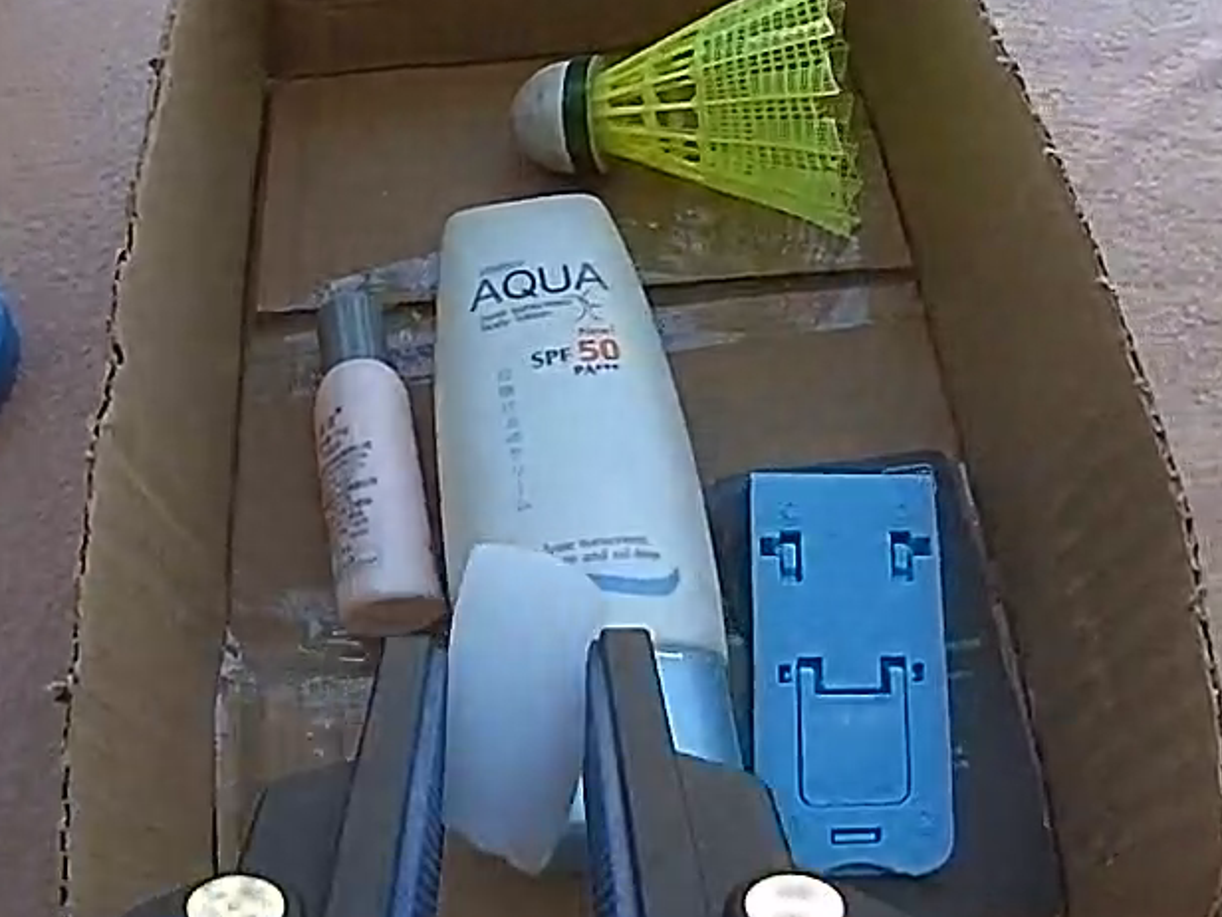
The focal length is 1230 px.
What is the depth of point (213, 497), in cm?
24.1
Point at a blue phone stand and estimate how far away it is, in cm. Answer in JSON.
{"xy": [852, 648], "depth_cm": 21.2}
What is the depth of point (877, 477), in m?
0.228
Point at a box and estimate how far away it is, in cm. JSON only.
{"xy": [110, 489], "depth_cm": 19.2}
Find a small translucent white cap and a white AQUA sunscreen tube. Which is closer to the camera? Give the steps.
Small translucent white cap: at (514, 707), depth ≈ 12.1 cm
White AQUA sunscreen tube: at (564, 429), depth ≈ 22.1 cm
Compare the depths: 12.1 < 22.1
Closer: small translucent white cap
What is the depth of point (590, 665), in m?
0.113
